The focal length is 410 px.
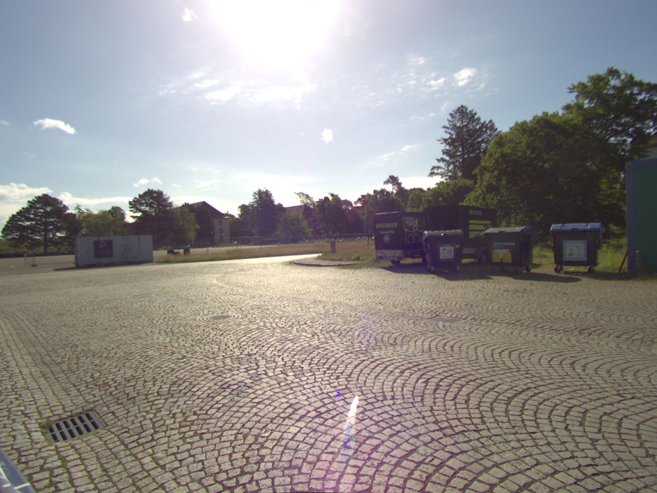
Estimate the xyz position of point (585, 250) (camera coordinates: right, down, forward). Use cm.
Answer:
(744, 11, 1217)

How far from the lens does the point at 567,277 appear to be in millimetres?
10737

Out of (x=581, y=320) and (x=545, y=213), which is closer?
(x=581, y=320)

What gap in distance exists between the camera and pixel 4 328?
7.66 m

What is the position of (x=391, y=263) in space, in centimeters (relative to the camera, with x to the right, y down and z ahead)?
(279, 75, 1840)

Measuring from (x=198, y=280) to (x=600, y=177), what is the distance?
117 feet

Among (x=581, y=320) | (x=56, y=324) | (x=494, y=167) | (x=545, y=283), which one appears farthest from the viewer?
(x=494, y=167)

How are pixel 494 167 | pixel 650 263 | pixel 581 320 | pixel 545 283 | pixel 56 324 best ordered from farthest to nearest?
pixel 494 167
pixel 650 263
pixel 545 283
pixel 56 324
pixel 581 320

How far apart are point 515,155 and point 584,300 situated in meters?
27.4

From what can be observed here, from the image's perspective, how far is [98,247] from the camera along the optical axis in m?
34.9

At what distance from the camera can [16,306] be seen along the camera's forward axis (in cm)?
1052

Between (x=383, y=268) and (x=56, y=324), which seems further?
(x=383, y=268)

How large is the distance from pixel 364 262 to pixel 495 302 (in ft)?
38.6

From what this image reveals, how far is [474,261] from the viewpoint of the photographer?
1690 cm

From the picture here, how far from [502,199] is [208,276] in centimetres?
2334

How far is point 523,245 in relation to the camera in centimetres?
1270

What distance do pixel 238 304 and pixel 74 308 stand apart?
4.17 m

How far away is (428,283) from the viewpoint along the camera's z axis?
11.3m

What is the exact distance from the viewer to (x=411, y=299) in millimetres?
8932

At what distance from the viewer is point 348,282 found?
12.4 m

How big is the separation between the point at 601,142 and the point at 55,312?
35.9 meters

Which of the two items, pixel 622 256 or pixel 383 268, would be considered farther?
pixel 383 268

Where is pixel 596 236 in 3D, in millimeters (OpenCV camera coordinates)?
(7648, -280, 12007)
